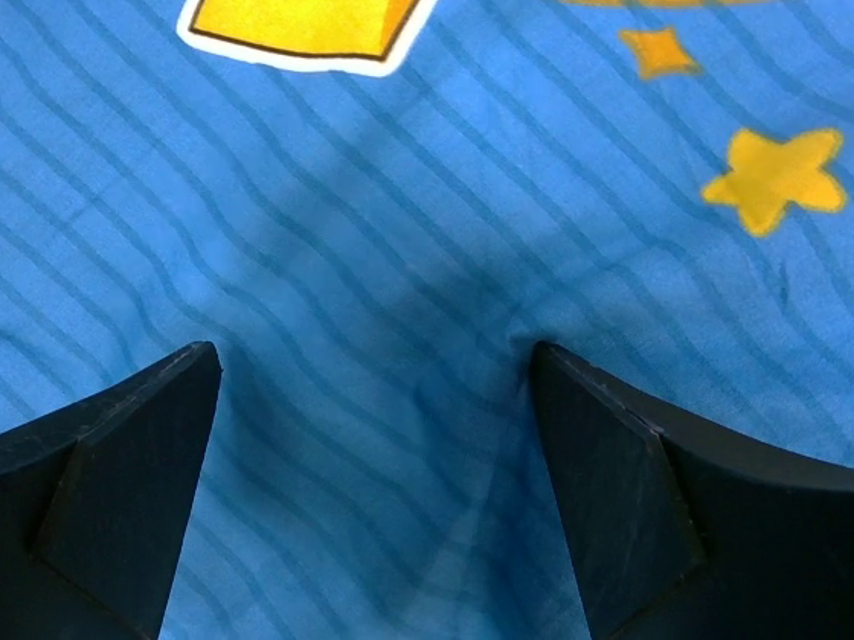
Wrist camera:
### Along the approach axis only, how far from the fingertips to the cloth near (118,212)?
About 3 cm

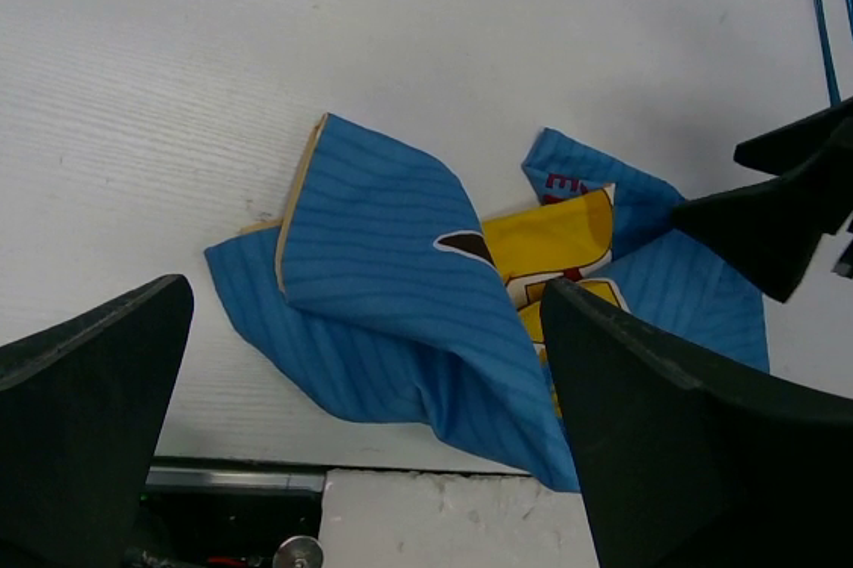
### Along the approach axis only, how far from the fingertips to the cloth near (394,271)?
About 9 cm

